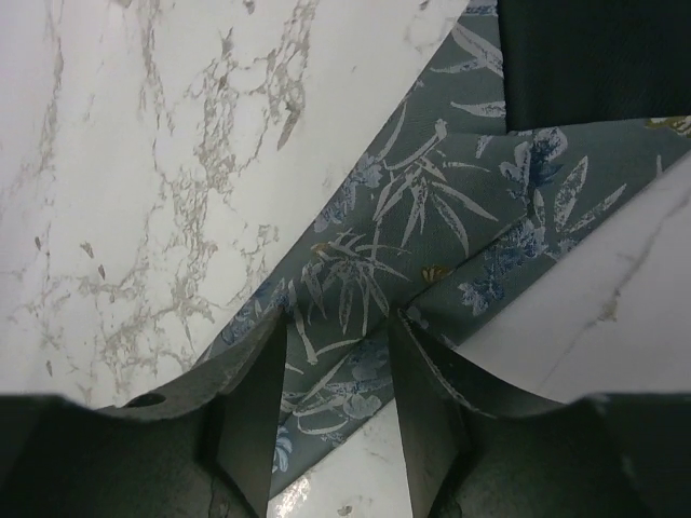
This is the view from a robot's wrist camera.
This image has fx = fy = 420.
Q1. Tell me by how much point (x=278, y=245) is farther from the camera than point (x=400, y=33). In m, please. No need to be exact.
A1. The range offset of point (x=278, y=245) beyond point (x=400, y=33) is 0.03 m.

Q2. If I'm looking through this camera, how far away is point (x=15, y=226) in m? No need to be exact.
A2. The depth at point (x=15, y=226) is 0.30 m.

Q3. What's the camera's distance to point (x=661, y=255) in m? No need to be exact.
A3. The depth of point (x=661, y=255) is 0.12 m.

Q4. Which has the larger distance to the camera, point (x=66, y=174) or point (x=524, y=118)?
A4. Measured from the camera, the farther of point (x=66, y=174) and point (x=524, y=118) is point (x=66, y=174).

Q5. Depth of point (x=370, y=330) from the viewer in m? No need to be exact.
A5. Point (x=370, y=330) lies at roughly 0.15 m from the camera.

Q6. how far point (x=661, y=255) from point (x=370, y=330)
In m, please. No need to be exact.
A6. Going straight from point (x=661, y=255) to point (x=370, y=330) covers 0.09 m.

